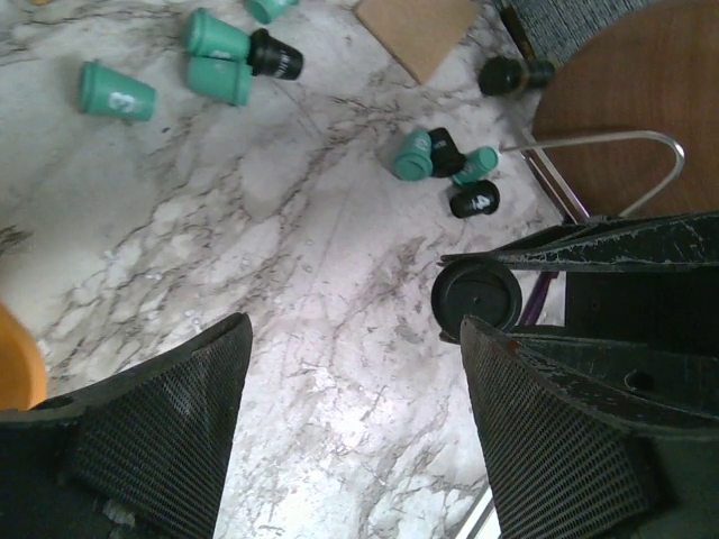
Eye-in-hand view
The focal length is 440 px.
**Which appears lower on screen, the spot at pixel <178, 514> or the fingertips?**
the spot at pixel <178, 514>

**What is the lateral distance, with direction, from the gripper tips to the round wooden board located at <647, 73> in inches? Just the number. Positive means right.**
10.2

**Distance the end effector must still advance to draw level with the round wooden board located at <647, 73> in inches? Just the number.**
11.6

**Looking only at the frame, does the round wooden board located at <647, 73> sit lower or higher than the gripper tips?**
higher

